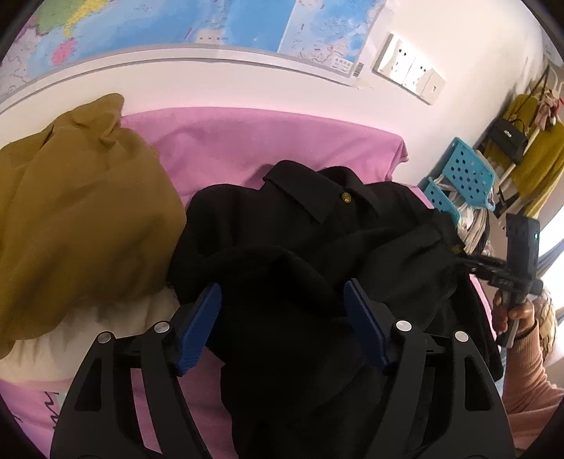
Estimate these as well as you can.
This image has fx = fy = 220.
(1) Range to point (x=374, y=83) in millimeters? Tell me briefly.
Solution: The camera is 292 millimeters from point (x=374, y=83).
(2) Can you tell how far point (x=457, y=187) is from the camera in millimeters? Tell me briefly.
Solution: About 639 millimeters from the camera.
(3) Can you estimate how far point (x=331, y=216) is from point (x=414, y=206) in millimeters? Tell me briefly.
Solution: My estimate is 181 millimeters.
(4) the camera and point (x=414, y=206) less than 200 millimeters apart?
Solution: nope
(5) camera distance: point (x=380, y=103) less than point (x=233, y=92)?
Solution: nope
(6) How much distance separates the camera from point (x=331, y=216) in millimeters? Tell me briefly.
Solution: About 256 millimeters from the camera.
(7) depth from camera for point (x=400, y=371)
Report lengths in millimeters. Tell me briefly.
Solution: The depth is 48 millimeters.
